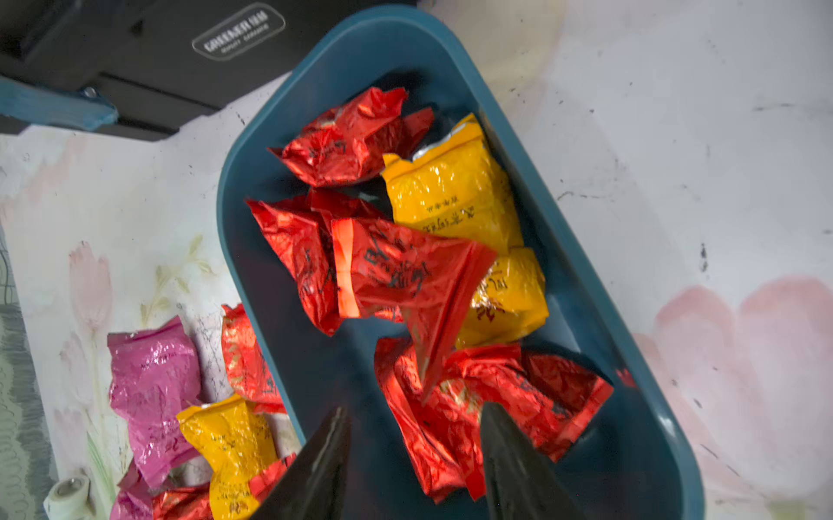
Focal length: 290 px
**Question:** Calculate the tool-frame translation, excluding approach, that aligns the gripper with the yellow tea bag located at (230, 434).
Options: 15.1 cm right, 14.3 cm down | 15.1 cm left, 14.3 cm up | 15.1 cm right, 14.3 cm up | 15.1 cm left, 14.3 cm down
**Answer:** 15.1 cm left, 14.3 cm down

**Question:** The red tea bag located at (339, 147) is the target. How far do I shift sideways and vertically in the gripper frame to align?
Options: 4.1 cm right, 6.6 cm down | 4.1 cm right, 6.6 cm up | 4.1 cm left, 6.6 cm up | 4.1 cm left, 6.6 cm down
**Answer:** 4.1 cm left, 6.6 cm up

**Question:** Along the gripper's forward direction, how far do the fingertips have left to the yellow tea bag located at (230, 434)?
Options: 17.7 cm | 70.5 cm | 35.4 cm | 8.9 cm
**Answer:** 8.9 cm

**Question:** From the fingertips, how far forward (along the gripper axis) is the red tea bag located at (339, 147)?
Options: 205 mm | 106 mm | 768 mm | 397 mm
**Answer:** 106 mm

